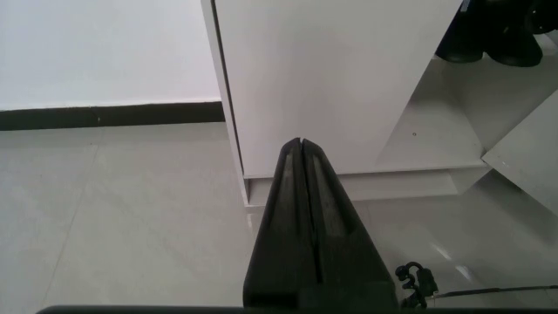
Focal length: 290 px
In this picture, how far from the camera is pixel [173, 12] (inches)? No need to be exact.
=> Looks like 17 inches.
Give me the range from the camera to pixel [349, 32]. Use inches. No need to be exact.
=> 10 inches.
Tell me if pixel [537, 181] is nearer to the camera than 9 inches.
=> No.
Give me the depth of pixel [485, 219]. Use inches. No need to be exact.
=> 21 inches or so.
